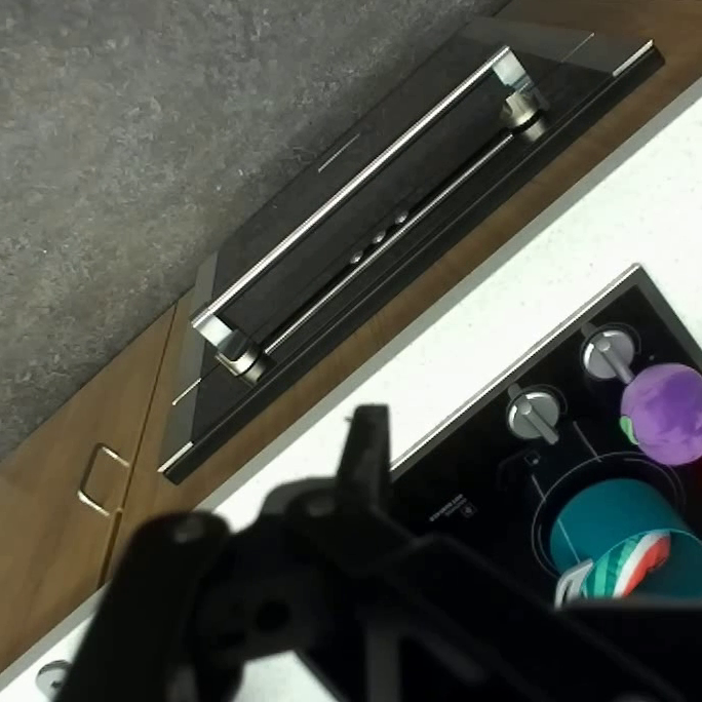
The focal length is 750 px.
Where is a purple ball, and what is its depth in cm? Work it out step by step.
Pixel: (667, 407)
Endpoints: (668, 364), (668, 464)
Size in pixels = 464 - 364 = 100 px
Physical size ≈ 7.3 cm
Depth = focal length * physical size / size in pixels = 750 * 7.3 / 100 = 54.8 cm
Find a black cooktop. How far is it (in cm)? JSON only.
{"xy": [475, 477], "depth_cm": 60.2}
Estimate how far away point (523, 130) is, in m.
0.658
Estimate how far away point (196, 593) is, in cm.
9.6
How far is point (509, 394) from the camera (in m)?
0.574
